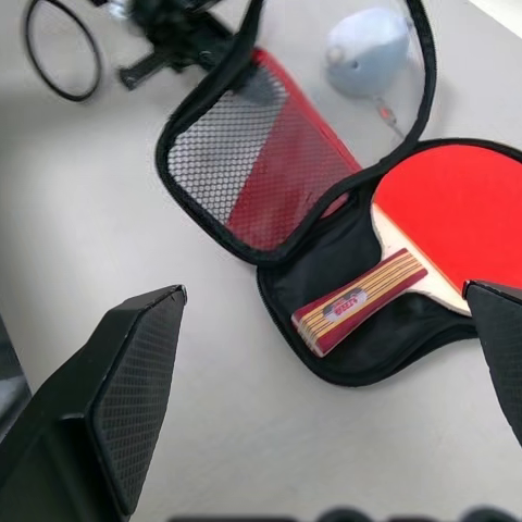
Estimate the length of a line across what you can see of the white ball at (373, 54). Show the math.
Real size: about 7.2 cm
Opposite edges: (327, 50), (407, 57)
Size in pixels = sqrt((407 - 327)^2 + (57 - 50)^2) = 80 px
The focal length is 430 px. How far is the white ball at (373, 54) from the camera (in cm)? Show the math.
Depth = focal length * real size / size in pixels = 430 * 7.2 / 80 = 38.7 cm
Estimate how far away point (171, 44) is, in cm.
30.9
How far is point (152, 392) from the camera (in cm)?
8.2
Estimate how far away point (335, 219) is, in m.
0.321
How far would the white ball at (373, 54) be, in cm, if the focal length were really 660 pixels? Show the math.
Depth = focal length * real size / size in pixels = 660 * 7.2 / 80 = 59.4 cm
